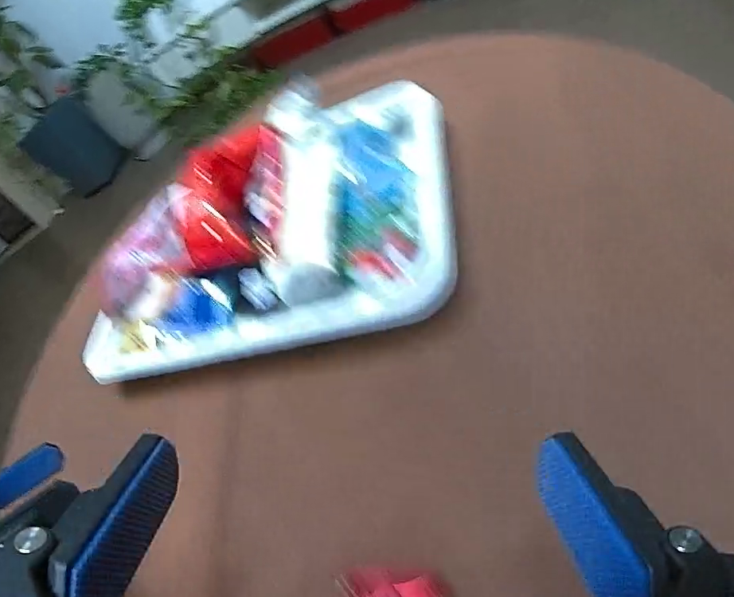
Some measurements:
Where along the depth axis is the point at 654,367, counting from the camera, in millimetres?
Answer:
159
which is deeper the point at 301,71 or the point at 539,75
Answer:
point at 301,71
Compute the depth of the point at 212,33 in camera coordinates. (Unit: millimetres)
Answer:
1643
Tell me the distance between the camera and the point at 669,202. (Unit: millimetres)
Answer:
193
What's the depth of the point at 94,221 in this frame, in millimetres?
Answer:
1989
